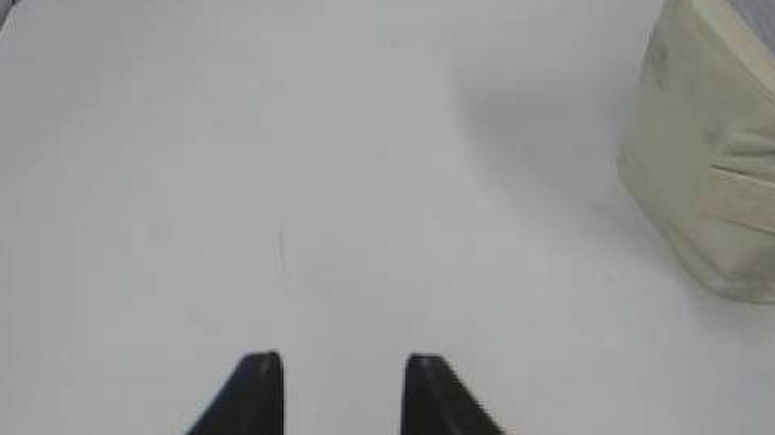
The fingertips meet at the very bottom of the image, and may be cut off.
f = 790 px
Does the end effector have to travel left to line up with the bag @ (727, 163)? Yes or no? No.
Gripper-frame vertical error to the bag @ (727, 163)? Down by 5.1 centimetres.
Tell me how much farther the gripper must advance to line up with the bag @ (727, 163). 27.6 centimetres.
